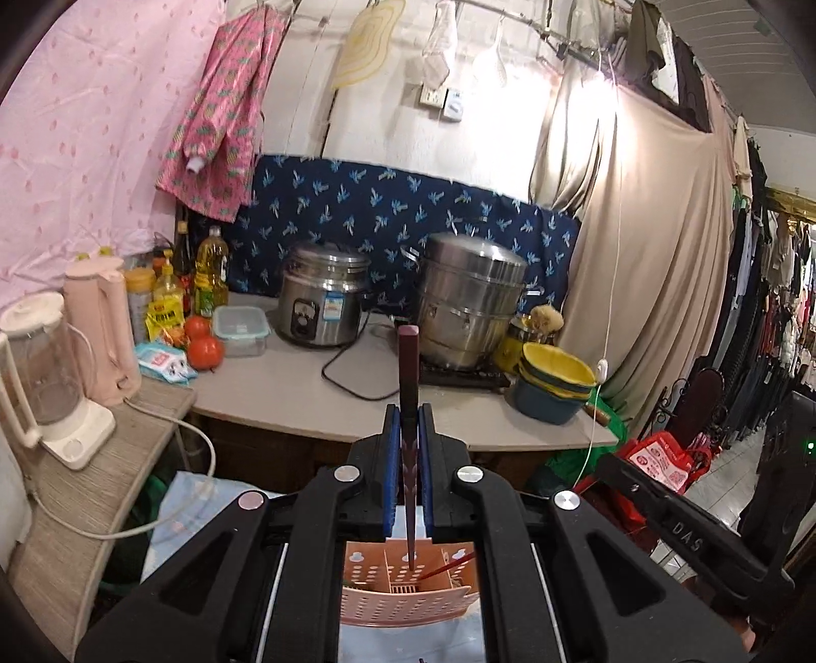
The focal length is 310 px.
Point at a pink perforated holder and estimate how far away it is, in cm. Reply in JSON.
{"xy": [372, 569], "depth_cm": 28.4}
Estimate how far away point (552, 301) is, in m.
1.048
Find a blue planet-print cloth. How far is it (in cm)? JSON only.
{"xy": [372, 210], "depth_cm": 95.9}
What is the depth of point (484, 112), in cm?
96.1
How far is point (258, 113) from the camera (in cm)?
69.8
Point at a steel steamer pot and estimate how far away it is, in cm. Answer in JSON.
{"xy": [472, 279], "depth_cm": 70.3}
